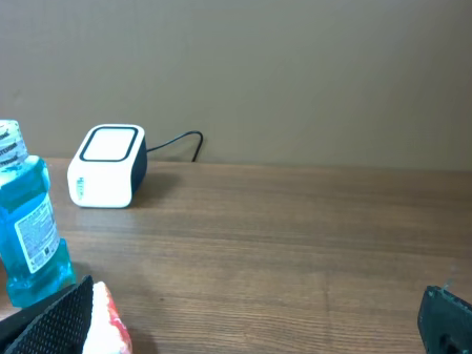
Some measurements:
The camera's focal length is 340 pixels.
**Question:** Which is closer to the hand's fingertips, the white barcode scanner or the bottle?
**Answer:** the bottle

